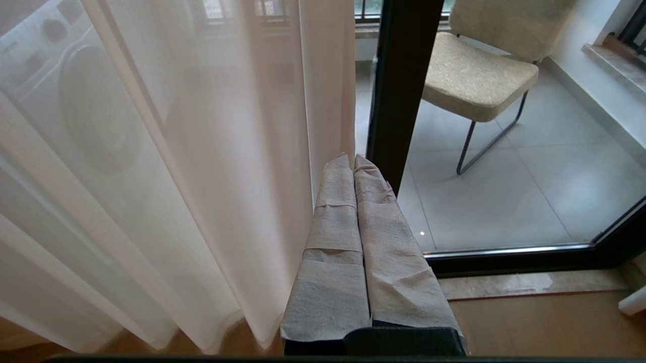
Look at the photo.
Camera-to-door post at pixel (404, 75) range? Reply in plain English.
The range from the camera to the door post at pixel (404, 75) is 58 cm.
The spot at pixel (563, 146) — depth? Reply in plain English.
The spot at pixel (563, 146) lies at roughly 151 cm from the camera.
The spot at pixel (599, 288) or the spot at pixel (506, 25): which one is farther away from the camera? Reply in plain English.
Seen from the camera, of the spot at pixel (599, 288) and the spot at pixel (506, 25) the further one is the spot at pixel (506, 25).
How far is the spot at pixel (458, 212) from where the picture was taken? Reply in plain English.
The camera sees the spot at pixel (458, 212) at a depth of 129 cm.
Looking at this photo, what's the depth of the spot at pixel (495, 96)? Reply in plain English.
The camera is separated from the spot at pixel (495, 96) by 121 cm.
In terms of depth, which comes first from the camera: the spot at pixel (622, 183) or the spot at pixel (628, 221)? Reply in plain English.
Checking the spot at pixel (622, 183) against the spot at pixel (628, 221), the one with less depth is the spot at pixel (628, 221).
